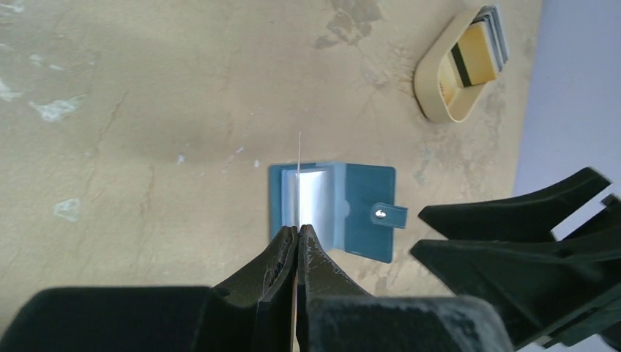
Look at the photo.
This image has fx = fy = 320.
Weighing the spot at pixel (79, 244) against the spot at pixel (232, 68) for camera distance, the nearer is the spot at pixel (79, 244).
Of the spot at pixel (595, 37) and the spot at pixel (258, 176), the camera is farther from the spot at pixel (595, 37).
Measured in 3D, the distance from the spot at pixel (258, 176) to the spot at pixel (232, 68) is 103 mm.
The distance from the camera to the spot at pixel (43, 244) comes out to 216 mm.
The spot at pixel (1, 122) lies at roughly 198 mm from the camera.
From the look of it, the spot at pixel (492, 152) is 609 mm from the camera.
